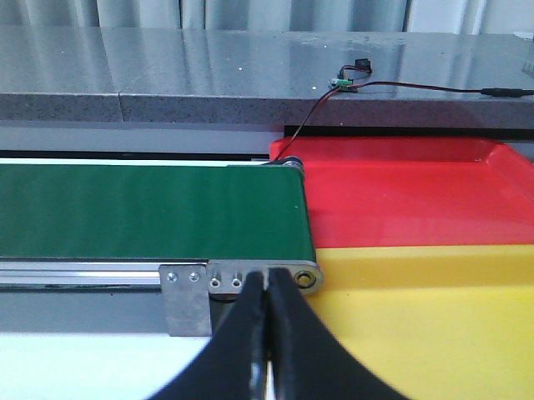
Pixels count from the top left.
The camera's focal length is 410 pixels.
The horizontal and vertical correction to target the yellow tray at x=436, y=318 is 13 cm right and 14 cm down.
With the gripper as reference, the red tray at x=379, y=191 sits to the right.
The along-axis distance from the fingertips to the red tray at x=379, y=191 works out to 39 cm.
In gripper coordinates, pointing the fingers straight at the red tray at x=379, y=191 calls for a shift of 14 cm right and 11 cm down.
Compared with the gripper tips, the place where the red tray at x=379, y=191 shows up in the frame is higher.
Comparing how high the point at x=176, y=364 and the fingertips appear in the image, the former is lower.
